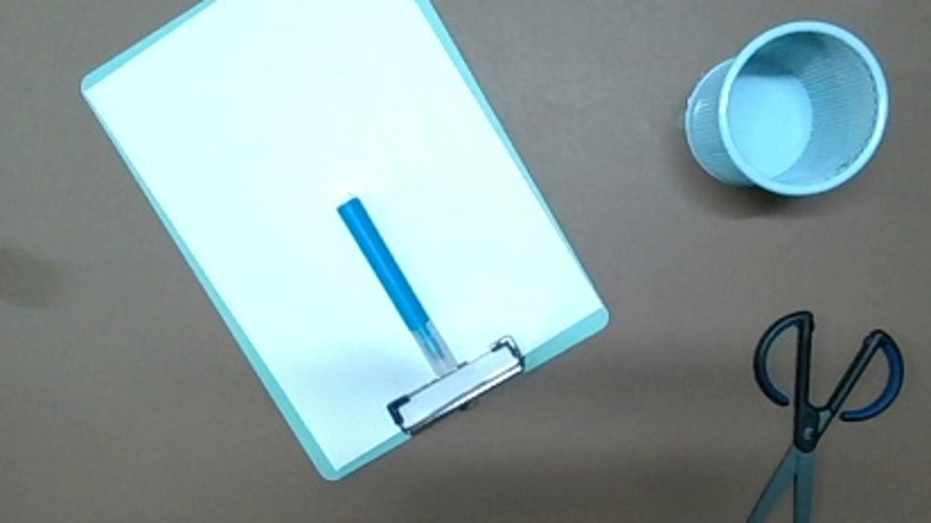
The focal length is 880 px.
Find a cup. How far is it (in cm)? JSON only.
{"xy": [783, 118], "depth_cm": 54.4}
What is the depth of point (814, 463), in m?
0.58
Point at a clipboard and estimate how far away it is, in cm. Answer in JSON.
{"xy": [316, 89], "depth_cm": 55.6}
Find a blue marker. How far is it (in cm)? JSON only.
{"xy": [352, 213], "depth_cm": 55.4}
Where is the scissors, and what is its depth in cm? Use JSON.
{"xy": [812, 418], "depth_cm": 57.3}
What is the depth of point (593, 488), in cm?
58.9
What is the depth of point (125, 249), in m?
0.58
